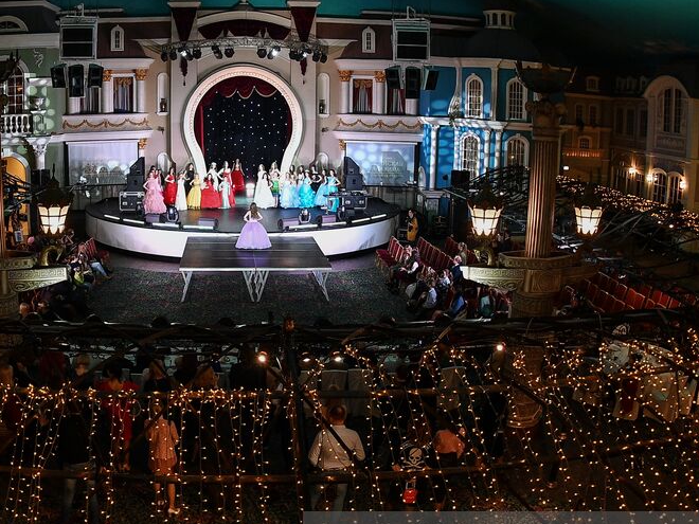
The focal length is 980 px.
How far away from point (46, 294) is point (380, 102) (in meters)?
14.5

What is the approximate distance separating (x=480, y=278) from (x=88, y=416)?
4382mm

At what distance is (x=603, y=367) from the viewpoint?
10163mm

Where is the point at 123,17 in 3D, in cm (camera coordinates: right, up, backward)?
(-653, 707, -2762)

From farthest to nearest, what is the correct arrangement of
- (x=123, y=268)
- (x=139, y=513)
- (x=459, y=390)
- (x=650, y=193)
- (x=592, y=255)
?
(x=650, y=193) → (x=123, y=268) → (x=592, y=255) → (x=139, y=513) → (x=459, y=390)

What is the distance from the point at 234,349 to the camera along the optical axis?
7727 mm

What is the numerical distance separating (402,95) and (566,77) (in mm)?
18050

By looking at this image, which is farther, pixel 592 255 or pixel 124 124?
pixel 124 124

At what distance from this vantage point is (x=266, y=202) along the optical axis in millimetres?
25175

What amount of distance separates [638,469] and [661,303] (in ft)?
20.6

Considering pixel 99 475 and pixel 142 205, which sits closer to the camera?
pixel 99 475

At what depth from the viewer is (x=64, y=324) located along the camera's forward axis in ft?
23.2

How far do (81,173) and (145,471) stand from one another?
19.3 meters

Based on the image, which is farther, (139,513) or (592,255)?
(592,255)

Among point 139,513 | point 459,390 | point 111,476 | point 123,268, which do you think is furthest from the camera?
point 123,268

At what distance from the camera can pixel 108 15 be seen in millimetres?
27487

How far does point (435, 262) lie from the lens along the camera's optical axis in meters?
19.9

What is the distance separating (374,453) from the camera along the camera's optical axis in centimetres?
1038

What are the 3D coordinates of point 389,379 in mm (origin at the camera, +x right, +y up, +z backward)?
(392, -1200, -10161)

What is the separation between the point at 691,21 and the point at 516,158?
30.9 feet

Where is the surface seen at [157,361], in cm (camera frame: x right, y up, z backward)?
(-174, -90, -874)

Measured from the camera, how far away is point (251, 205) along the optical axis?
22685 millimetres

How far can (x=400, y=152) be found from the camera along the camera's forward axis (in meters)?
29.1
